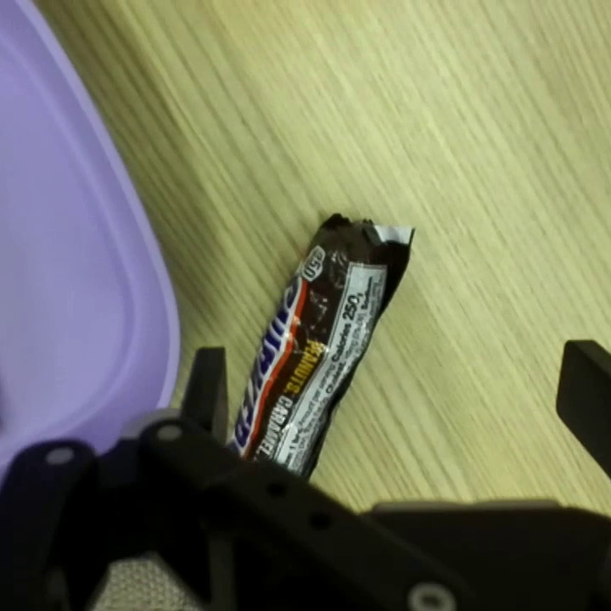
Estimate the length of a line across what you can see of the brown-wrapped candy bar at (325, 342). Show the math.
Actual span ≈ 3.2 cm
Edges: (273, 318), (362, 359)
Span in the image = √((362 − 273)² + (359 − 318)²) = 98 px
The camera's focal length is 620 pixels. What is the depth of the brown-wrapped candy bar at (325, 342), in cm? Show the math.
Distance = focal length × actual span / span in the image = 620 × 3.2 / 98 = 20.2 cm
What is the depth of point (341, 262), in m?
0.188
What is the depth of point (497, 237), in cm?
21.9
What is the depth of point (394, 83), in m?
0.204
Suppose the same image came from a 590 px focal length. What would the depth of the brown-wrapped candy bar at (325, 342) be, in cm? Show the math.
Distance = focal length × actual span / span in the image = 590 × 3.2 / 98 = 19.3 cm
